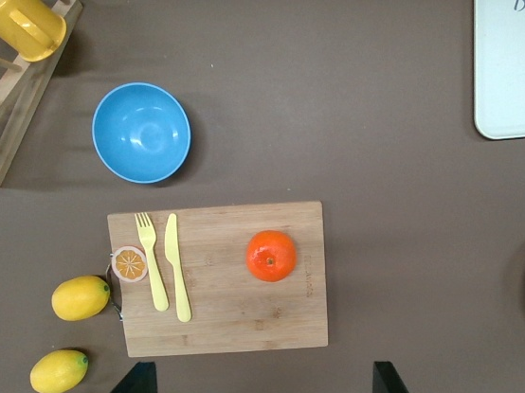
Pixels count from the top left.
Looking down the gripper's axis, the fingertips are behind the orange near 270,251 by 35cm.
Depth-wise, along the approach, the wooden cutting board near 243,312 lies in front of the fingers by 42cm.
Relative to my fingers, the wooden cutting board near 243,312 is on my left.
